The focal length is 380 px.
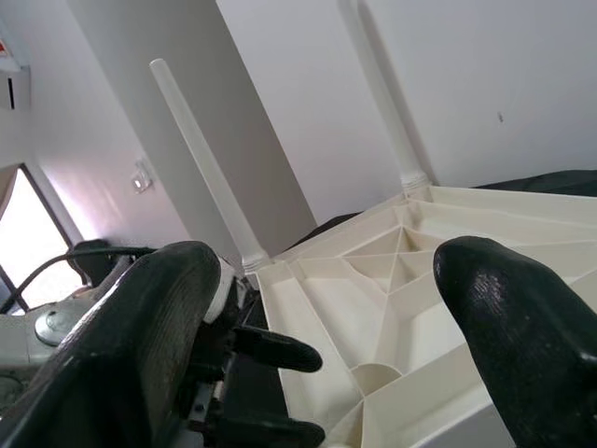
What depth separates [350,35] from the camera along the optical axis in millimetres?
665

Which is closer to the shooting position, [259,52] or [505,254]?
[505,254]

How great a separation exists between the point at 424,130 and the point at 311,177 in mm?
324

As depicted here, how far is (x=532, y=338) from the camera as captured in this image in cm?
6.6

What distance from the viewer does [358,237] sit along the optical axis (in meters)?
0.599

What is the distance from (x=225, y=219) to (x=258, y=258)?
3.31 inches

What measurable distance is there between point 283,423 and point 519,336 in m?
0.211

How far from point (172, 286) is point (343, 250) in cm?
52.6

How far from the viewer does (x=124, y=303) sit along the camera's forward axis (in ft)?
0.215

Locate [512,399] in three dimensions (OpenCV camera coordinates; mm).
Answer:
(41, 35, 71)

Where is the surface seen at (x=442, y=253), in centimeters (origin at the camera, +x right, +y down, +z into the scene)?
(3.6, 0.9, 9.4)

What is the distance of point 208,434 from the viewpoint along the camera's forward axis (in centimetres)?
23.0

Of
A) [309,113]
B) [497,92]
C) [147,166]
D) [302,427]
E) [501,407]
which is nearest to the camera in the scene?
[501,407]

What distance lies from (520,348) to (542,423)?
0.040 feet

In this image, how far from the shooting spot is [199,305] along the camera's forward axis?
87 millimetres

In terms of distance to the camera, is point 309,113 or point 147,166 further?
point 147,166

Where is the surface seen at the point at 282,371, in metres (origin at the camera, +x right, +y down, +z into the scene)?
(-0.014, 0.130, 0.318)

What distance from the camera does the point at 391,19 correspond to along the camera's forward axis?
2.017 feet

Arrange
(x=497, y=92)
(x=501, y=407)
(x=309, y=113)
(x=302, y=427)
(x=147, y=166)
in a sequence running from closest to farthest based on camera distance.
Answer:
(x=501, y=407)
(x=302, y=427)
(x=497, y=92)
(x=309, y=113)
(x=147, y=166)

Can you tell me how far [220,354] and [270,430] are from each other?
0.057m

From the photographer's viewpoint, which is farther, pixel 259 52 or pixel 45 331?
pixel 259 52

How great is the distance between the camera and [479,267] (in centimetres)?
7.9

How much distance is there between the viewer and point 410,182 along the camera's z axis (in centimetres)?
68.8
